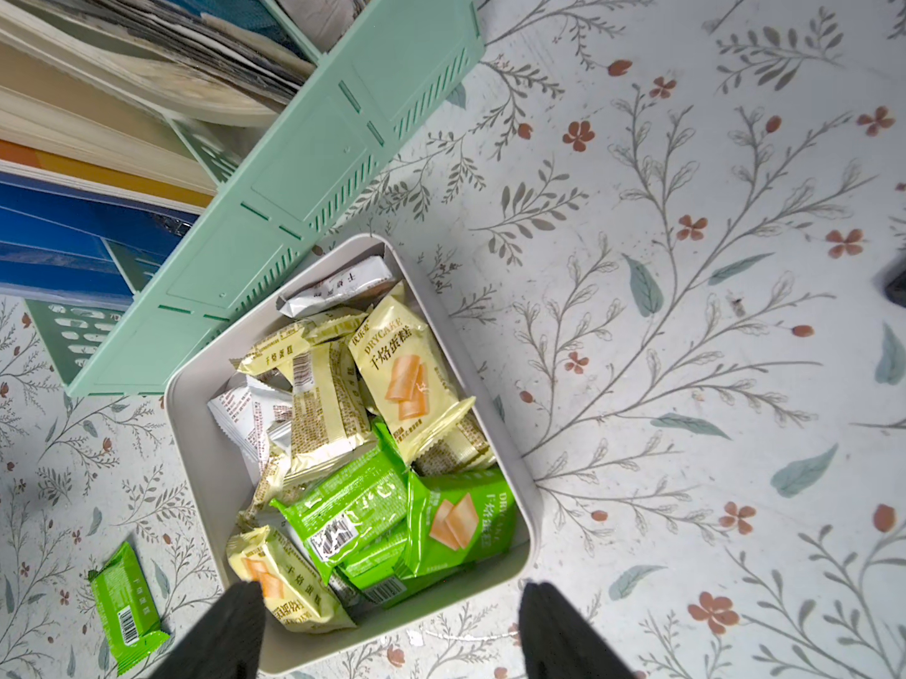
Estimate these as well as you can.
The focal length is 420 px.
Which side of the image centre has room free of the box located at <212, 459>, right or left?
right
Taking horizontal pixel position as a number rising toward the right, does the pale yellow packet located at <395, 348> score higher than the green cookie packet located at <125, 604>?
yes
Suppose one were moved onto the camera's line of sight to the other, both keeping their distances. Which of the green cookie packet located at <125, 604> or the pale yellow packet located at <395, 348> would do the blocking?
the pale yellow packet
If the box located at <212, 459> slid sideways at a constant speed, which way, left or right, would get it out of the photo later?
right
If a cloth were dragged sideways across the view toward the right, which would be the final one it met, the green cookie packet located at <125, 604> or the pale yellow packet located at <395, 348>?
the pale yellow packet
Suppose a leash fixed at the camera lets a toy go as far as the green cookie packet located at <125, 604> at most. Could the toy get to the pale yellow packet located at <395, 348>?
yes
